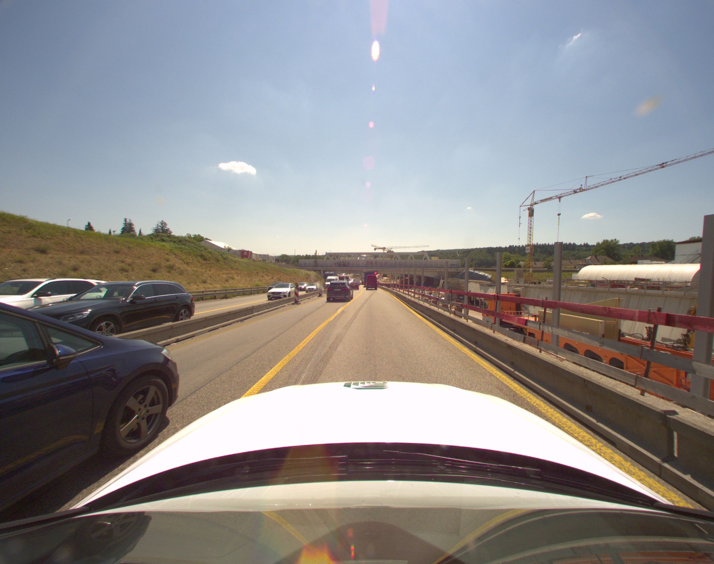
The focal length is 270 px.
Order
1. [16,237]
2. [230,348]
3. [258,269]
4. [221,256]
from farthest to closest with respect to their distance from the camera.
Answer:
[258,269]
[221,256]
[16,237]
[230,348]

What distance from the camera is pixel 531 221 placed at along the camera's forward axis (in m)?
71.3

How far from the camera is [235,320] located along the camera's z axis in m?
10.2

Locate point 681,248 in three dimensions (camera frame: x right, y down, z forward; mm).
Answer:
(79707, -7747, 66606)

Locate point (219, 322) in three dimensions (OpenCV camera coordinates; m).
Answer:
(-4.91, 1.43, 9.20)

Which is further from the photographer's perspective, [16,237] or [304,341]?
[16,237]

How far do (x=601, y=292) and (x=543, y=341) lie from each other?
129ft

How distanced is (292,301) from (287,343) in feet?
42.9

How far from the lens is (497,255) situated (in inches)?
660

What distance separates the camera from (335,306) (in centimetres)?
1656

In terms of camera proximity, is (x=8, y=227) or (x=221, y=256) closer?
(x=8, y=227)

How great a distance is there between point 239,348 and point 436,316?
20.7ft

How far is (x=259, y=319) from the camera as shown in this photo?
11010 millimetres

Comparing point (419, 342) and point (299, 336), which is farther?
point (299, 336)

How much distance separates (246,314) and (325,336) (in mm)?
5539

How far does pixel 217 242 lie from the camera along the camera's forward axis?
6933cm

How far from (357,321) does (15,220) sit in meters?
27.3

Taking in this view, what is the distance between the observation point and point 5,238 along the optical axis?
17076 mm

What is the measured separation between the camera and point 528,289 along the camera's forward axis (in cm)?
4750

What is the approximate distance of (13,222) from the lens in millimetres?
19153

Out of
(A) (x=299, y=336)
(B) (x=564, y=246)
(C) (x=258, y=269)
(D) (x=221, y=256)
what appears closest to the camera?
(A) (x=299, y=336)

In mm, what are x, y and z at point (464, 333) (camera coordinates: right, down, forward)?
(2529, 1304, 6611)

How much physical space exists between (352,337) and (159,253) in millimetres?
34019
